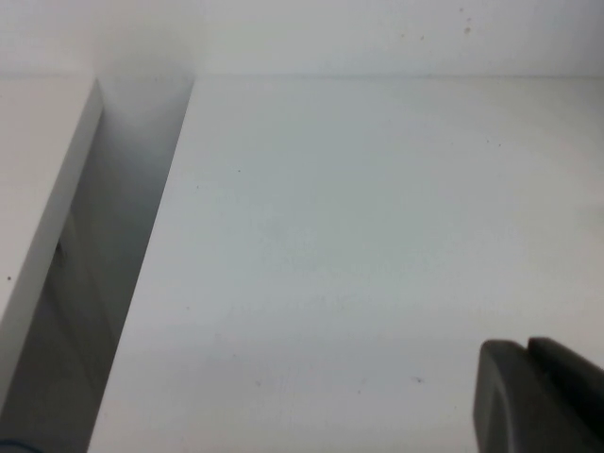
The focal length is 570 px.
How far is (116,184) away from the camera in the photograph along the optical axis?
2.307 ft

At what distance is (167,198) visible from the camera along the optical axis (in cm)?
43.7

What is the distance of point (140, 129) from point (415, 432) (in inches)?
19.21

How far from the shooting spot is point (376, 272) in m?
0.378

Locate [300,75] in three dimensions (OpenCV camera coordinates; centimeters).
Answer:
(0.2, -17.0, 60.9)

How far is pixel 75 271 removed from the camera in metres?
0.742

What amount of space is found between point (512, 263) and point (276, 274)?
0.159 m

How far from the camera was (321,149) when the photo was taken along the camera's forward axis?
0.498 metres

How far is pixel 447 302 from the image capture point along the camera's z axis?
0.358 m

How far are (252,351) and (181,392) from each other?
4.5 cm

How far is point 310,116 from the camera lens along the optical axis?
544 mm

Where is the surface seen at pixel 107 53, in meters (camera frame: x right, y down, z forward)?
(-0.198, -0.187, 0.594)

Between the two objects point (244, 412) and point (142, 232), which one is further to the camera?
point (142, 232)

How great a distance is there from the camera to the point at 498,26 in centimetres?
57.7

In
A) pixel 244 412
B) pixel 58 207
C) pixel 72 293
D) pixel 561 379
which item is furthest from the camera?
pixel 72 293

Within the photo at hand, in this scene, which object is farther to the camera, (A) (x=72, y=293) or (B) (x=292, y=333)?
(A) (x=72, y=293)

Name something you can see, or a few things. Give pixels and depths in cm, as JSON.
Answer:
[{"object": "table", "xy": [283, 245], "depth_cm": 39.8}]

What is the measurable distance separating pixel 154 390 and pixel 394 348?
0.136 meters
